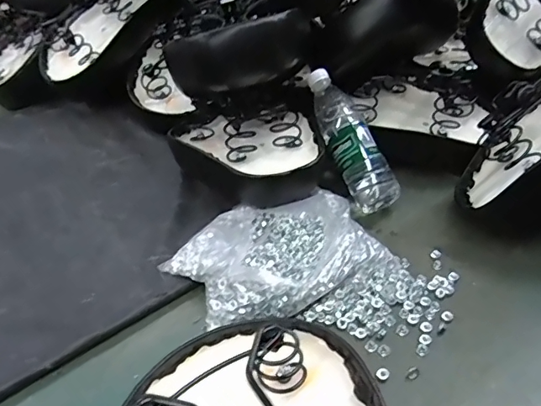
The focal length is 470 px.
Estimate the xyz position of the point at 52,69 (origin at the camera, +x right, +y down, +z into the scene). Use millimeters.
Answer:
(-414, -253, 932)

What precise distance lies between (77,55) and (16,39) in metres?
0.264

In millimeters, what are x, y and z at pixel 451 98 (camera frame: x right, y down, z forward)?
(268, -153, 687)

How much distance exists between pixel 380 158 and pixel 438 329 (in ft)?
0.841

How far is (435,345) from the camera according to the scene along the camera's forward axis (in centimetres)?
48.2

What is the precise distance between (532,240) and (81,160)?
0.708 m

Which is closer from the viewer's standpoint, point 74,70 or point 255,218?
point 255,218

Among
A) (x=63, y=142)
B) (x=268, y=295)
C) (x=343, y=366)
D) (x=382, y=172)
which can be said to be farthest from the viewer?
(x=63, y=142)

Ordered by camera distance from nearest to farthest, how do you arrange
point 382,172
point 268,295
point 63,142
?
point 268,295, point 382,172, point 63,142

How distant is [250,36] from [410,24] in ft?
1.100

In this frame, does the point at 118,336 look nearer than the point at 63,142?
Yes

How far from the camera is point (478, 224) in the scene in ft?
2.002

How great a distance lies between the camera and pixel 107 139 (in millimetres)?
875

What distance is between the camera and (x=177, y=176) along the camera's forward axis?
746 millimetres

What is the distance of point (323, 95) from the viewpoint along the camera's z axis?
28.12 inches

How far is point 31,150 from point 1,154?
0.053m

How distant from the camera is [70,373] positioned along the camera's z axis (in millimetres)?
493

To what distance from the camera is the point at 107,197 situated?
726 millimetres

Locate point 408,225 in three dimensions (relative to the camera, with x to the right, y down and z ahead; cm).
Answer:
(19.1, 3.2, 63.6)

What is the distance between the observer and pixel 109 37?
0.924 metres

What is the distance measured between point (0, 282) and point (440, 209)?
0.580 m

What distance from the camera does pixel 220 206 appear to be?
724 millimetres

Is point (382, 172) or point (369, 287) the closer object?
point (369, 287)
